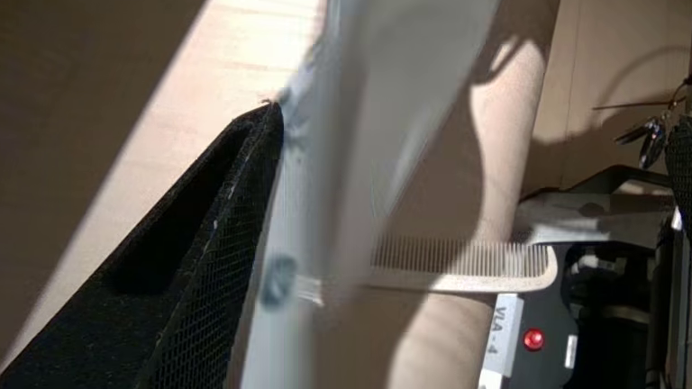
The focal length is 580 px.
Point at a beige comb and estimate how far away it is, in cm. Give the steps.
Pixel: (417, 262)
Edge pixels: (461, 292), (464, 239)
Size in pixels = sqrt((464 - 461)**2 + (292 - 239)**2) = 53 px
Actual size ~ 2.6 cm
Depth = focal length * actual size / size in pixels = 580 * 2.6 / 53 = 28.5 cm
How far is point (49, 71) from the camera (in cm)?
32.3
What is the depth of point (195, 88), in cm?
32.2
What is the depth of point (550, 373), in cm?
75.5
